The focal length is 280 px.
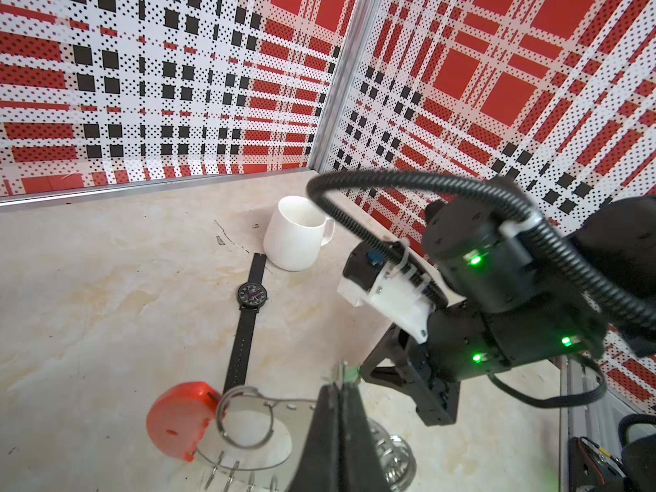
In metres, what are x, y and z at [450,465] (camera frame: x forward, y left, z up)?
(0.319, -0.143, -0.239)

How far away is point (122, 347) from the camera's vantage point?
11.77 inches

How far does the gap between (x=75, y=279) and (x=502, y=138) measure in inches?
27.86

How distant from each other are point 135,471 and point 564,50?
0.76 m

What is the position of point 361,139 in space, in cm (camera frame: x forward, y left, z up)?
(72.9, -9.2, 26.4)

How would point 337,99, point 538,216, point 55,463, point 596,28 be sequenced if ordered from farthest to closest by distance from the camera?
point 337,99, point 596,28, point 55,463, point 538,216

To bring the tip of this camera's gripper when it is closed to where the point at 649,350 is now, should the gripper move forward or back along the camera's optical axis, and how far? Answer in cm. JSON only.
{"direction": "forward", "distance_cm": 4.6}

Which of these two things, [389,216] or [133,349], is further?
[389,216]

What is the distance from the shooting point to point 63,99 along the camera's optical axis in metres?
0.40

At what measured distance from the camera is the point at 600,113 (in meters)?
0.44

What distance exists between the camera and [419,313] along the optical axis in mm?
240

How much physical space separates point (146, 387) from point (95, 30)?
16.83 inches

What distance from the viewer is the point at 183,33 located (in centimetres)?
44.2

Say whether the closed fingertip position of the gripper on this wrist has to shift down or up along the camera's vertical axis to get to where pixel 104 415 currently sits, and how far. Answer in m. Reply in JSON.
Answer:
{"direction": "down", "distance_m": 0.090}

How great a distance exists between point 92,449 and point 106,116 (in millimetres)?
431

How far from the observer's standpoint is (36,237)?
0.36 m

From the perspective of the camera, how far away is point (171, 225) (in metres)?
0.45

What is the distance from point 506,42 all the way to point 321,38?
369mm

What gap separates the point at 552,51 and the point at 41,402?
791mm

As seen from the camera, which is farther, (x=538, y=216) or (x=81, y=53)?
(x=81, y=53)

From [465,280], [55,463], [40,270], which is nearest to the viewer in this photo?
[465,280]

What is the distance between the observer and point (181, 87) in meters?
0.49

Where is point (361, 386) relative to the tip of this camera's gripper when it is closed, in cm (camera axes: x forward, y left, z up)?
(26.0, -4.1, -11.8)

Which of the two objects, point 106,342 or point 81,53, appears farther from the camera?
point 81,53

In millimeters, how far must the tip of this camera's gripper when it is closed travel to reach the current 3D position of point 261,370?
262

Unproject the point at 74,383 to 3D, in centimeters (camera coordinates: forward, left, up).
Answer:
(26.5, 23.1, -11.7)

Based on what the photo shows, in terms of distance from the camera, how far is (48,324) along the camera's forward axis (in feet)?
0.96
